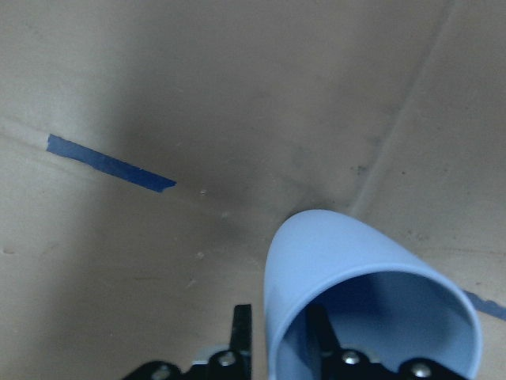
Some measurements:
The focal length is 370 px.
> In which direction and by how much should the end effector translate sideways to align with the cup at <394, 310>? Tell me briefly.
That's 5.8 cm right.
